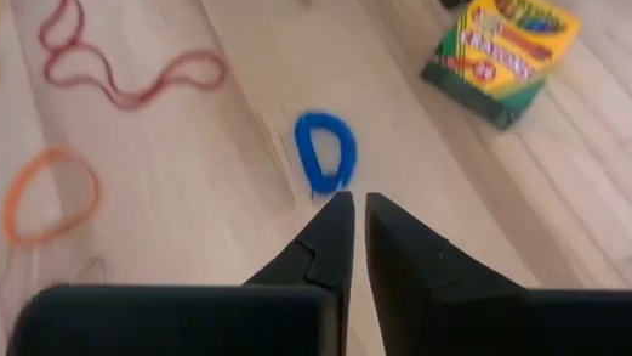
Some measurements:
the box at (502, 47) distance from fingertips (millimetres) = 211
